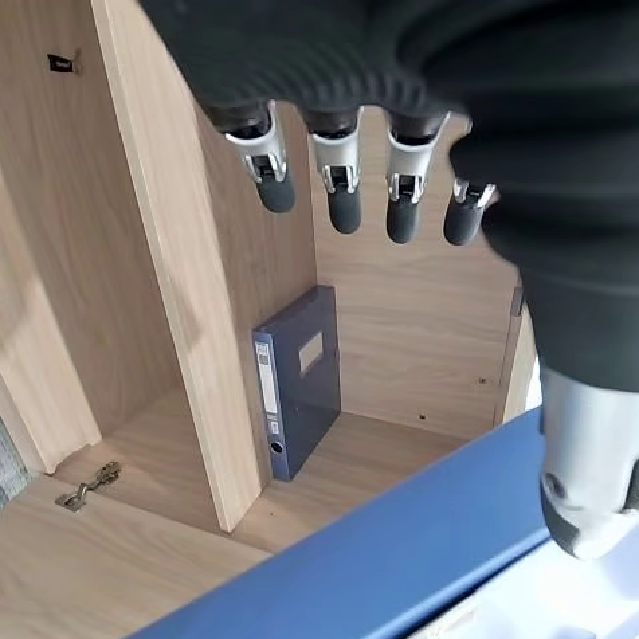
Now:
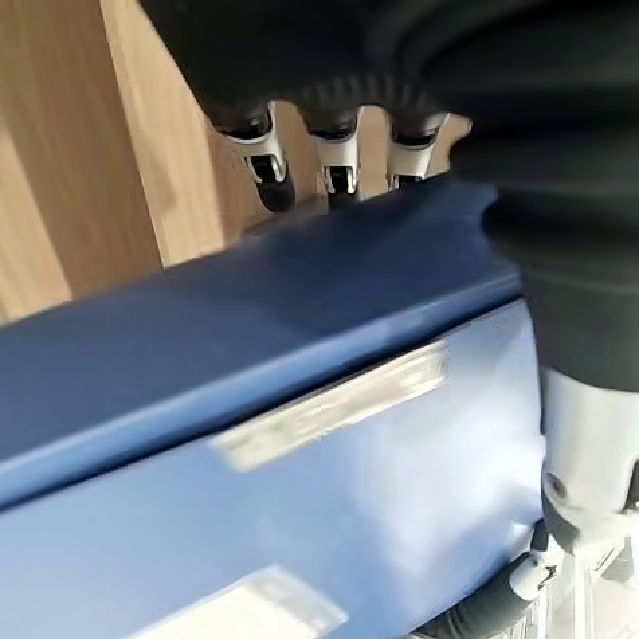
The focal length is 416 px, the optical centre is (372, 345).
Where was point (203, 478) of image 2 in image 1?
out of view
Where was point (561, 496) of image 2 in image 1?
on the gripper
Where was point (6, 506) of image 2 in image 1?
out of view
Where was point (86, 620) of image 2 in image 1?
out of view
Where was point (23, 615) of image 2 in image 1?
out of view
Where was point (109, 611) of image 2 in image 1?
out of view
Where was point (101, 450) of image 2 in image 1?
out of view
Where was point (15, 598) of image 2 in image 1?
out of view
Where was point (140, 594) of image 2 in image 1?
out of view
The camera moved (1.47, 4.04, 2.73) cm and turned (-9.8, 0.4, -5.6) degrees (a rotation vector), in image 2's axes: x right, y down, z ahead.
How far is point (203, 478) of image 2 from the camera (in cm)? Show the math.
Same point in image 1: out of view, so can't triangulate
Estimated depth ≈ 9.6 cm
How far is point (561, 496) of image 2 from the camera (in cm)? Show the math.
Same point in image 1: it moves with the camera, so can't triangulate
Estimated depth ≈ 9.5 cm
